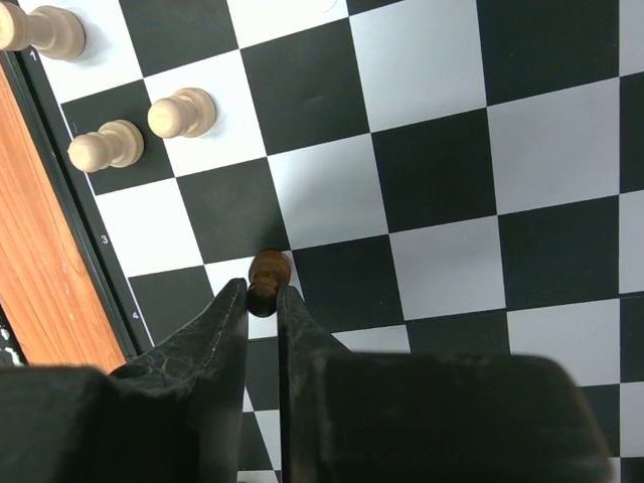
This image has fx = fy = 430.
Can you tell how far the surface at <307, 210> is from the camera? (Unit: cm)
It's about 15.4 centimeters away.

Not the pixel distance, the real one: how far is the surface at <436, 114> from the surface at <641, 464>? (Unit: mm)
I'd say 160 millimeters.

